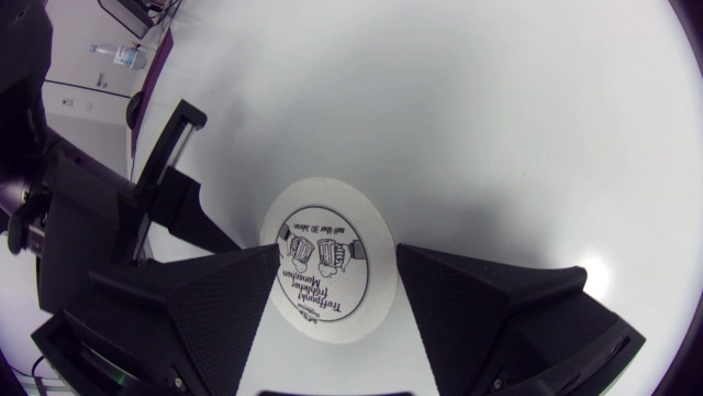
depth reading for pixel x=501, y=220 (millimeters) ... 90
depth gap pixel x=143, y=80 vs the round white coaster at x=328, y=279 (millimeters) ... 476
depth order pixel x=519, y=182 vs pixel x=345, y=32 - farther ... pixel x=345, y=32
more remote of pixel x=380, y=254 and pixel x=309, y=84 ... pixel x=309, y=84
